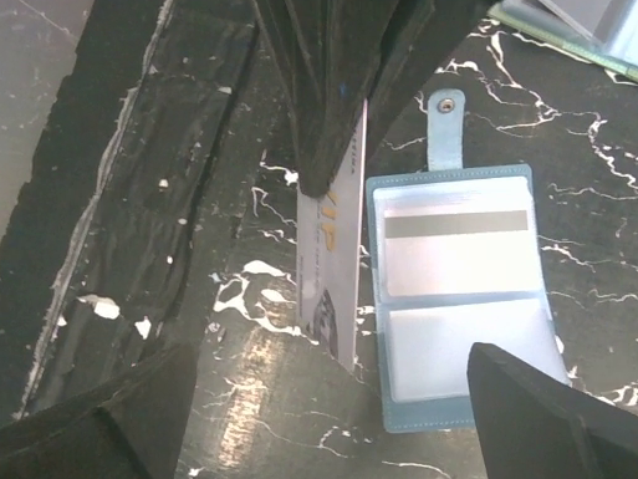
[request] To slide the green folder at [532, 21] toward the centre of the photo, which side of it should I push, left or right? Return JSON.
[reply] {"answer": "right"}
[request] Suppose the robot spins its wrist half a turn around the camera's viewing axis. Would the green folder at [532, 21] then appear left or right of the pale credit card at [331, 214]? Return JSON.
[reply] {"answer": "left"}
